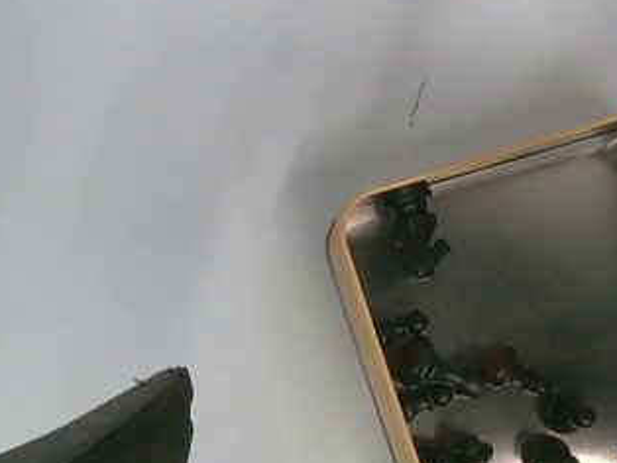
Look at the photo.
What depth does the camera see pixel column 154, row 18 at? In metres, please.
0.371 m.
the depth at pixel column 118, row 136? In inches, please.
14.3 in.
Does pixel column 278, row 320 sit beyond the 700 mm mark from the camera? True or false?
False.
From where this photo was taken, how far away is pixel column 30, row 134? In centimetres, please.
36.0 cm.
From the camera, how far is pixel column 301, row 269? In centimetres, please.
35.8 cm.
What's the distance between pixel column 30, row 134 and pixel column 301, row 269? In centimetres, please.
13.2 cm.
